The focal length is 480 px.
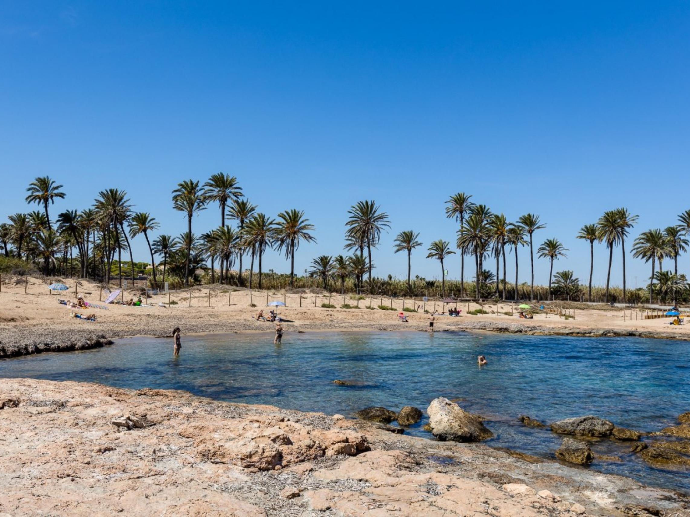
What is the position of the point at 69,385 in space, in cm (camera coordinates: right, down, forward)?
(-917, 425, 1578)

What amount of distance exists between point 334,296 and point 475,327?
65.6 ft

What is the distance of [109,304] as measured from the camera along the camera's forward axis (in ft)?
163

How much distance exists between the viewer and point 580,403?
63.0ft

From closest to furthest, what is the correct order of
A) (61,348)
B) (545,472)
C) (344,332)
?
(545,472)
(61,348)
(344,332)

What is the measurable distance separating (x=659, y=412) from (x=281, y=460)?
15627 mm

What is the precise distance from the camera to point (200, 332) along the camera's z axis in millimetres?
40876

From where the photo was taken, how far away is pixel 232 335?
4041cm

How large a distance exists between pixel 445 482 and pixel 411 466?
131 centimetres

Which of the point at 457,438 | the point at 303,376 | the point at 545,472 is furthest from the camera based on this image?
the point at 303,376

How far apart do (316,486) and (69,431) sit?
18.7 feet

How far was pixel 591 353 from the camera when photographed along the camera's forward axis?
35288 mm

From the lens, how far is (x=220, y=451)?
30.2 feet

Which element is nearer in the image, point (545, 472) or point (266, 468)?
point (266, 468)

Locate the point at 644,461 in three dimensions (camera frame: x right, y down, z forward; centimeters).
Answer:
(760, 515, 1221)

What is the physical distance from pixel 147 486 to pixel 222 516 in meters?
1.71

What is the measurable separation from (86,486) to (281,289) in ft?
217

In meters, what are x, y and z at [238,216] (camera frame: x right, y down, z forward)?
(-16.71, -6.53, 74.55)

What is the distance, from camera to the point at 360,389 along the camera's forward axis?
67.8 feet

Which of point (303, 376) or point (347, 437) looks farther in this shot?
point (303, 376)

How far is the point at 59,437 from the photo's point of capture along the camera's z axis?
973 cm

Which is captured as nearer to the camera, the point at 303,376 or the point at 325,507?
the point at 325,507

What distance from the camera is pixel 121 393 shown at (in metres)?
15.7
